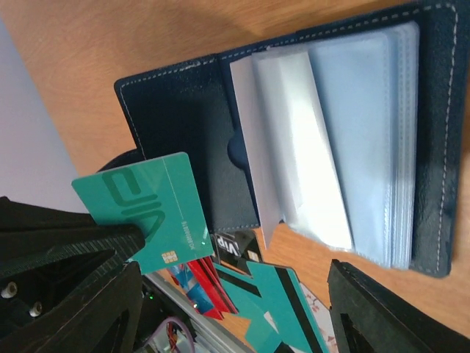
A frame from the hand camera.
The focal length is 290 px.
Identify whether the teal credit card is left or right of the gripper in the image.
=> left
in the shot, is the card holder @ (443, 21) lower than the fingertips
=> no
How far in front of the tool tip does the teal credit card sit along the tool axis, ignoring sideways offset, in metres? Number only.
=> 0.056
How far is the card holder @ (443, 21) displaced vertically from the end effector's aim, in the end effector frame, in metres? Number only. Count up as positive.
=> +0.076
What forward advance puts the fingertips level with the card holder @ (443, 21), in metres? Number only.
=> 0.026
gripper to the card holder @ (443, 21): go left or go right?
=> right
